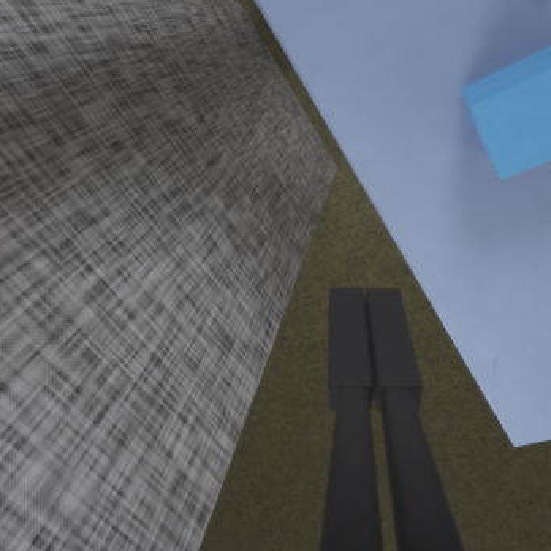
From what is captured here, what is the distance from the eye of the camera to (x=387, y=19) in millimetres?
155

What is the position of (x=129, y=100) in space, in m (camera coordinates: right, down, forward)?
(-0.166, -0.203, 0.498)

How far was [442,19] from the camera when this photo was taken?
0.150 meters

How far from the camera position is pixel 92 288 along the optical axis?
383 mm

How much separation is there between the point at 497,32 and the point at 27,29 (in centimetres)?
43.8

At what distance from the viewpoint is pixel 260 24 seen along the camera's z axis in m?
0.923

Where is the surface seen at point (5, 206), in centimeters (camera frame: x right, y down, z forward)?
(-19.9, -5.4, 34.5)

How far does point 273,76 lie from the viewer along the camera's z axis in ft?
3.004

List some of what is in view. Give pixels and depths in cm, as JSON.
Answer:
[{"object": "block", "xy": [547, 105], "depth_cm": 13.2}]

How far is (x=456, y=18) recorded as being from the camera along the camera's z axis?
14.8 centimetres

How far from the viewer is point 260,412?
5.577ft

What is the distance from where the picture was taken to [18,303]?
0.331 metres
